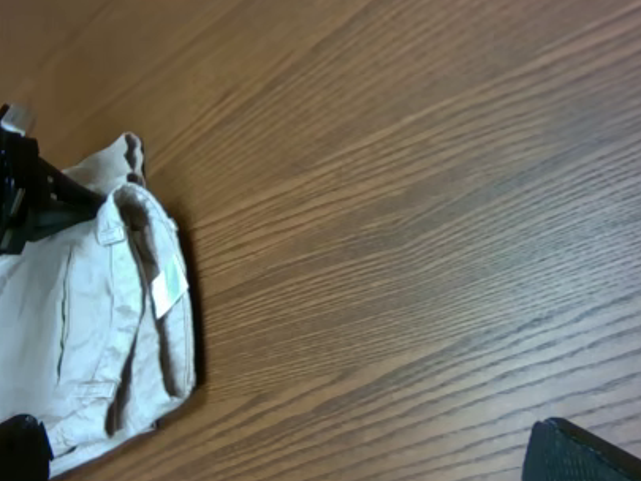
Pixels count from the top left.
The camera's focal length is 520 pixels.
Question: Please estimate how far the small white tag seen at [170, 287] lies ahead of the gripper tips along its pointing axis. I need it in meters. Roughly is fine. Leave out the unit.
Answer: 0.32

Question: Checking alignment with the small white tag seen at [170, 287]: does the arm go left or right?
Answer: left

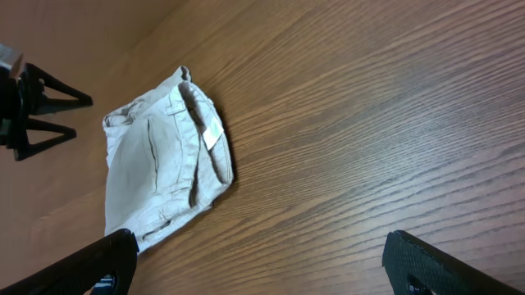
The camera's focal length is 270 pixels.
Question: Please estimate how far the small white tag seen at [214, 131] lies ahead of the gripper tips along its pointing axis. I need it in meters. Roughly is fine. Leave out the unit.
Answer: 0.34

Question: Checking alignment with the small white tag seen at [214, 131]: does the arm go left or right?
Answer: left

